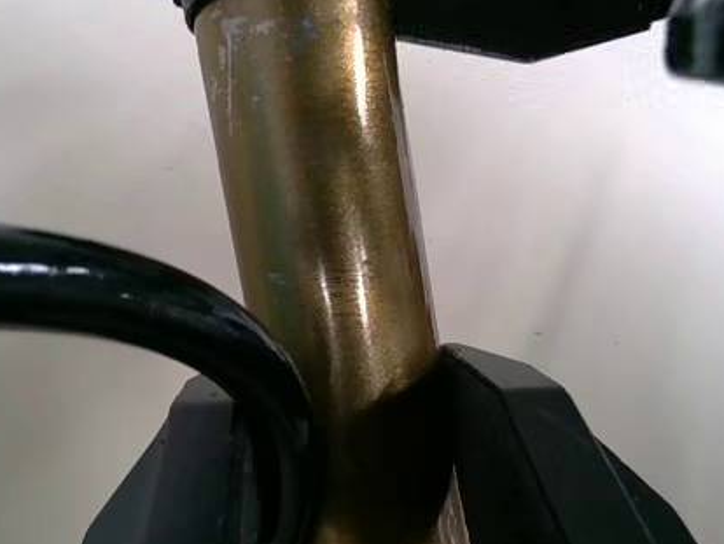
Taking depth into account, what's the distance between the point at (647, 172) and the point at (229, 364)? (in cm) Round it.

Estimated: 30 centimetres.

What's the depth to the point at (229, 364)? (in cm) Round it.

It's roughly 7 centimetres from the lens.

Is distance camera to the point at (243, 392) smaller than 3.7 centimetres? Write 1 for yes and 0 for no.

0

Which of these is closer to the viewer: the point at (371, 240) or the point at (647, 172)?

The point at (371, 240) is closer.

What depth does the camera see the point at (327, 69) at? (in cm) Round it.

9 centimetres from the camera.

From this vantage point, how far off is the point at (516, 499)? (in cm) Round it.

I'd say 7 centimetres.

